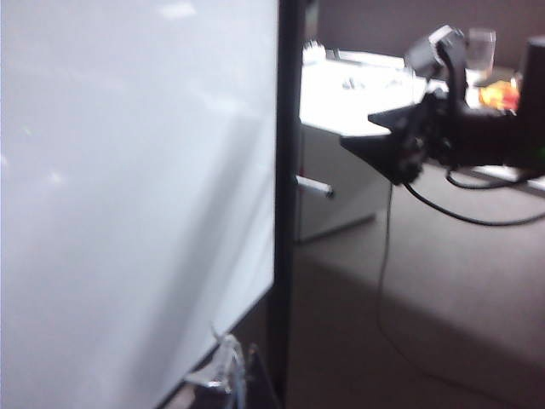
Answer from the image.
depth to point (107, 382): 0.37 m
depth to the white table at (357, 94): 1.24 m
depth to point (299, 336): 1.38 m
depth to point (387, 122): 0.45 m
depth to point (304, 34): 0.45 m
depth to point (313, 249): 1.78 m
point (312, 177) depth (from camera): 1.62 m
